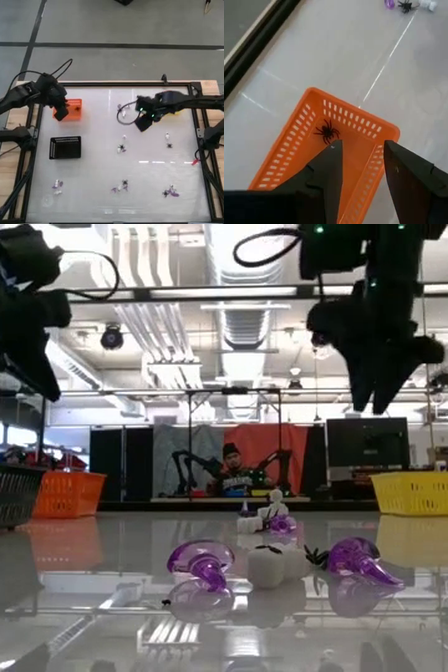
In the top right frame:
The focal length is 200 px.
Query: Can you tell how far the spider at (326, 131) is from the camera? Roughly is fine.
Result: Somewhere near 26 centimeters.
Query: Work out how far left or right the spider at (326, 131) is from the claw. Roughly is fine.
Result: 4 centimeters to the left, approximately.
